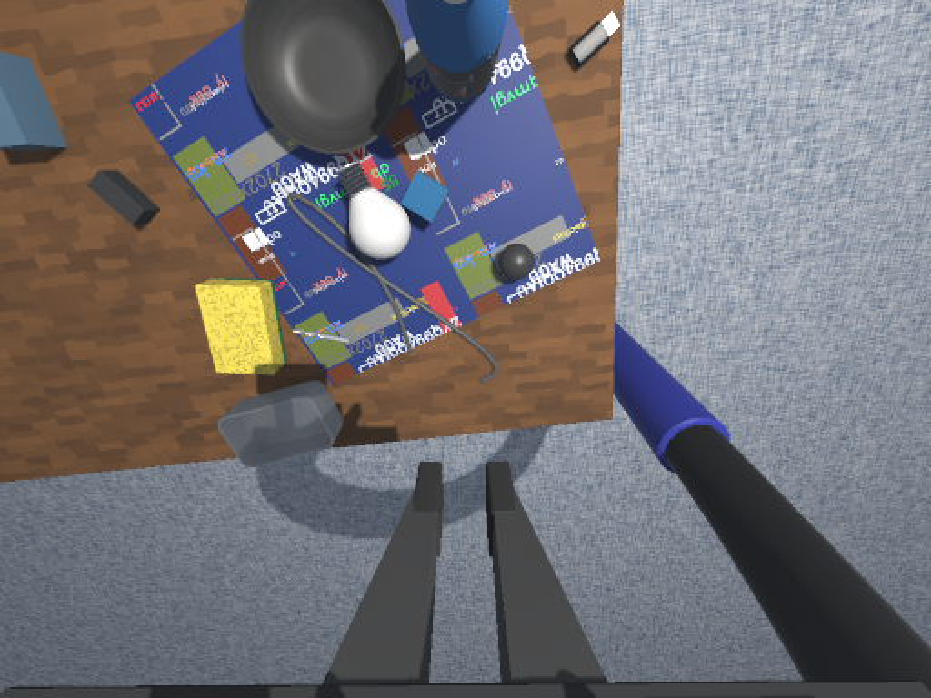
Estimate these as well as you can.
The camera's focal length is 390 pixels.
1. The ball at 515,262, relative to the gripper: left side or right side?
right
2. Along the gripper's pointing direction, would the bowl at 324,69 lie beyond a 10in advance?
yes
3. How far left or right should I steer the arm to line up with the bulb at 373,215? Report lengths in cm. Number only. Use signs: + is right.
-8.1
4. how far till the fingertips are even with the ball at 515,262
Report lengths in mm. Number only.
304
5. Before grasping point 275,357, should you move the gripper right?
no
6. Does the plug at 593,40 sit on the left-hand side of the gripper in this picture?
no
